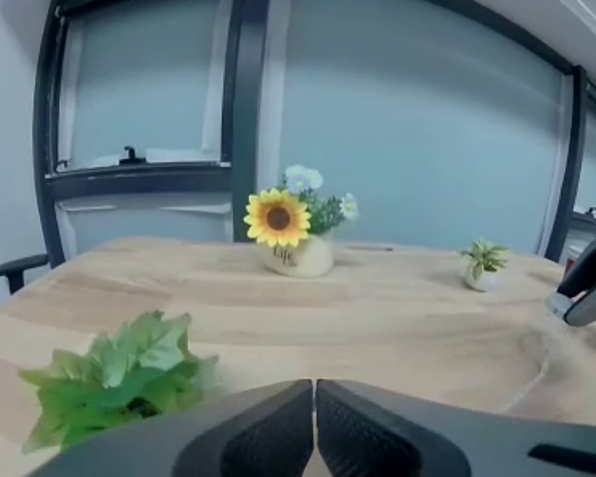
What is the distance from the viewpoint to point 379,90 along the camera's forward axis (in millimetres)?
819

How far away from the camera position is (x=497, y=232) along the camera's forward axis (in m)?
0.988

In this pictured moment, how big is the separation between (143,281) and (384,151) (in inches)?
34.79

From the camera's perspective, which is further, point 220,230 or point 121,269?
point 220,230

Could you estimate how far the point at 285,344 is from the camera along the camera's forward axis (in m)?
0.244

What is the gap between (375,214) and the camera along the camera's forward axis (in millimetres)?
950

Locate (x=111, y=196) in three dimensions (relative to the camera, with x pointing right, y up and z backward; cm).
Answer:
(-75.0, 18.0, -85.5)

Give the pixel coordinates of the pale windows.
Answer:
(146, 73)

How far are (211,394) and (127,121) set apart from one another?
1.054 meters

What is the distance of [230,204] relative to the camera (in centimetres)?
88.9

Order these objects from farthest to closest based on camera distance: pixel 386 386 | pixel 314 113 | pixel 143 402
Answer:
pixel 314 113 > pixel 386 386 > pixel 143 402

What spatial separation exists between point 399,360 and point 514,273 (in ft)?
1.602

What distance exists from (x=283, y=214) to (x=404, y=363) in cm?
25.9

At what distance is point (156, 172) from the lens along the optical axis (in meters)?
0.813

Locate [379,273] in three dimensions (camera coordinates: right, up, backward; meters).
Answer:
(0.155, -0.066, -0.436)

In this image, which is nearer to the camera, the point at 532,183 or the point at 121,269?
the point at 121,269

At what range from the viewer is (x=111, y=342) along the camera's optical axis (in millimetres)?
114

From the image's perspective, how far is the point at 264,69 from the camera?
781mm
